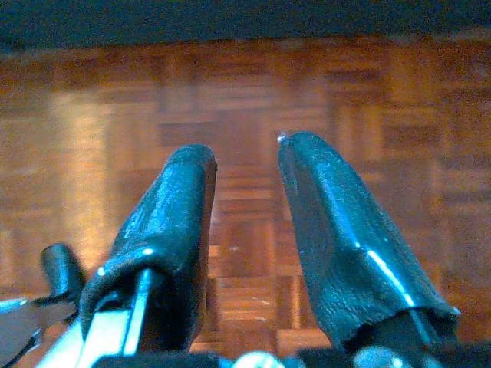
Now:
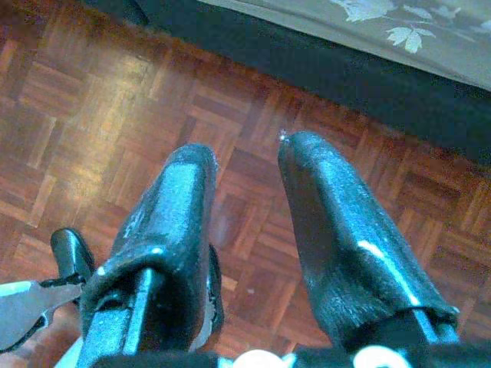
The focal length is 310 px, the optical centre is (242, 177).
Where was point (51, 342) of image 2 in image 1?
hidden
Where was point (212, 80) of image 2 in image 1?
[125, 71]
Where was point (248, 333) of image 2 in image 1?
[261, 292]
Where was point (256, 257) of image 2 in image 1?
[238, 218]
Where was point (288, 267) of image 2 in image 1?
[272, 214]
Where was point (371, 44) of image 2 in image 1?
out of view
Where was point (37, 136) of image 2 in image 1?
out of view
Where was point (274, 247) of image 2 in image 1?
[251, 201]
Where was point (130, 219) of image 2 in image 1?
on the gripper
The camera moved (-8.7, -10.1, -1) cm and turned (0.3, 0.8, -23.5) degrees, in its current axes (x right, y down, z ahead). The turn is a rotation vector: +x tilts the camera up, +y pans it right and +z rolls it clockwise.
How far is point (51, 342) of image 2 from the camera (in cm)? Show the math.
Match in image 1: hidden, so can't triangulate
Depth by eye ~ 72.1 cm
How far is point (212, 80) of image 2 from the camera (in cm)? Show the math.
Match in image 1: (125, 71)
Lens distortion: small
Without the rotation = (125, 71) rotated by (-0.3, -0.8, 23.5) degrees = (172, 34)
Shift in y = 34 - 80 = -46 px
Pixels from centre = 34 - 177 = -143 px
Depth = (focal length * move down - pixels from centre * move ahead) / shift = (310 * (-10.1) - (-143) * (-1)) / (-46) = (-3131 - 143) / (-46) = -3274 / (-46) = 71.2 cm
